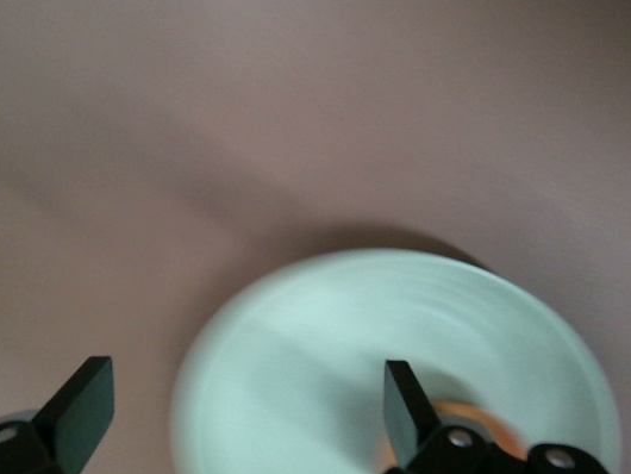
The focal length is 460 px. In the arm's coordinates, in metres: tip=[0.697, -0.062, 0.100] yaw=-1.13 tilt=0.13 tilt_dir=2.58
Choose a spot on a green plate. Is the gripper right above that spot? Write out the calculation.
Green plate: at (351, 343)
Spot straight below the gripper: (277, 284)
Error right in the picture ≈ 0.040 m
Error up in the picture ≈ -0.040 m
Picture right, in the arm's axes = (cos(yaw), sin(yaw)) = (cos(-1.13), sin(-1.13)) = (0.427, -0.904)
Picture up, in the arm's axes = (-sin(yaw), cos(yaw)) = (0.904, 0.427)
Move = error right × picture right + error up × picture up = 0.040 × (0.427, -0.904) + (-0.040) × (0.904, 0.427) = (-0.019, -0.053) m
New position = tip + move = (0.697, -0.062) + (-0.019, -0.053) = (0.678, -0.115) m
Distance to move = √((-0.019)² + (-0.053)²) = 0.056 m
Lined up (within 0.02 m)? 0.056 ≥ 0.02, so no
